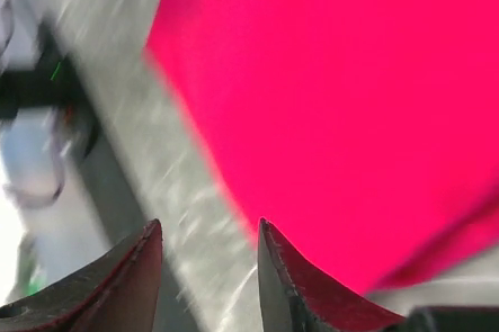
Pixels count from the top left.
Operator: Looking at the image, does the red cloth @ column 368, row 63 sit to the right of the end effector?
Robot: yes
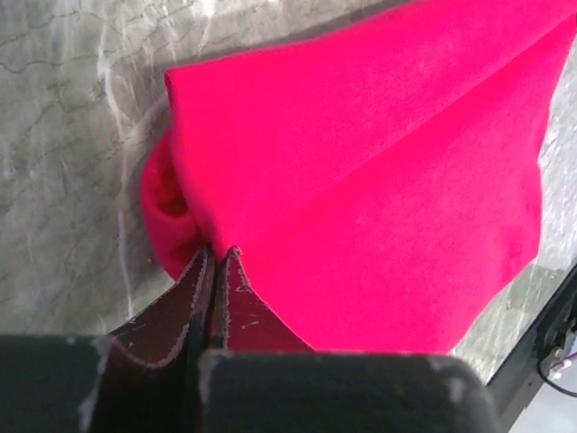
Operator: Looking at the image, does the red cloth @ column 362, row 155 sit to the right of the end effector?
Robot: yes
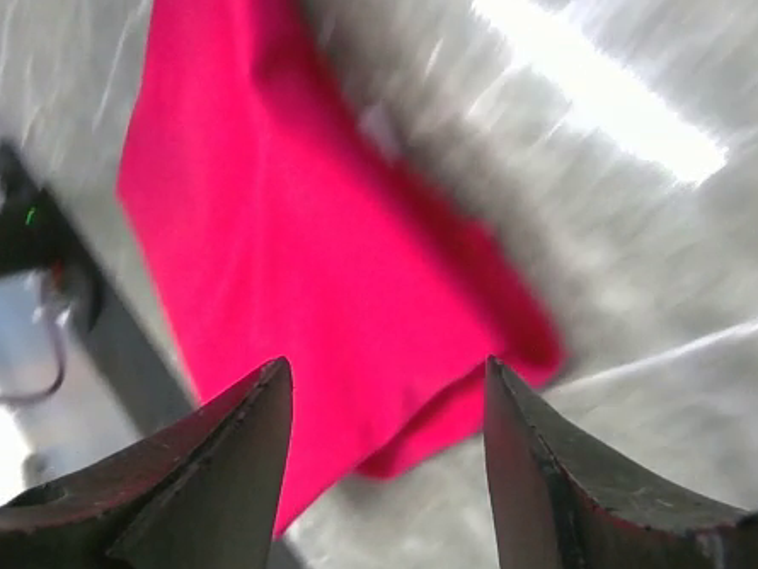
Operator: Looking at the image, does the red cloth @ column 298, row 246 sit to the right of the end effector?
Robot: no
